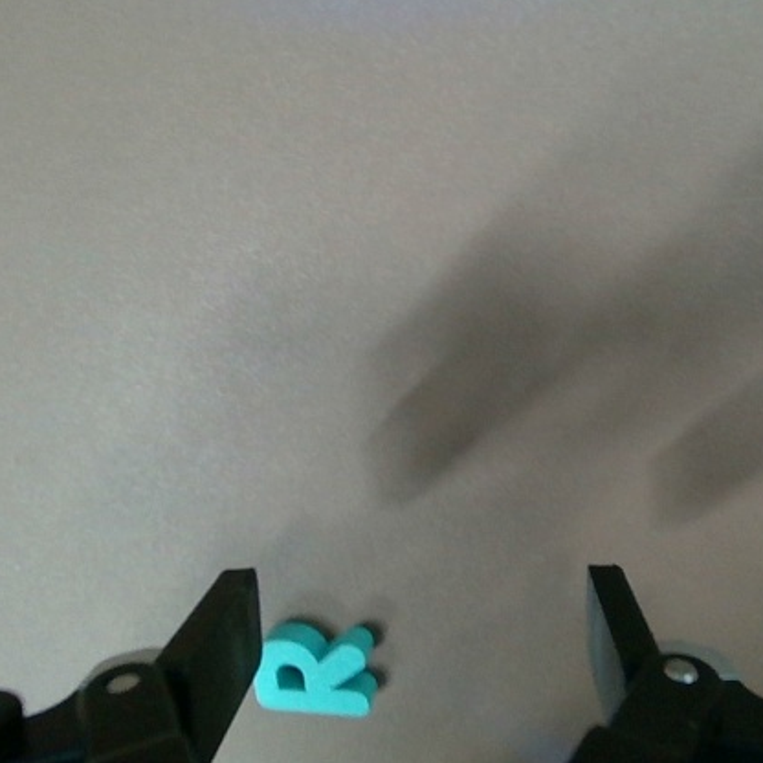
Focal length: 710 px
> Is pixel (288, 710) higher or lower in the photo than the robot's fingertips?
lower
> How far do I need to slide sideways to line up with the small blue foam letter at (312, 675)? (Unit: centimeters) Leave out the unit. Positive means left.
3
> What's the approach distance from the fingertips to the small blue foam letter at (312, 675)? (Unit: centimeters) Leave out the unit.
3
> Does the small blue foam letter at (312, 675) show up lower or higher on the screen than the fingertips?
lower
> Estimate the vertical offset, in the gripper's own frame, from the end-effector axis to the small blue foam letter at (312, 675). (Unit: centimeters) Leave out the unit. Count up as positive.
-4
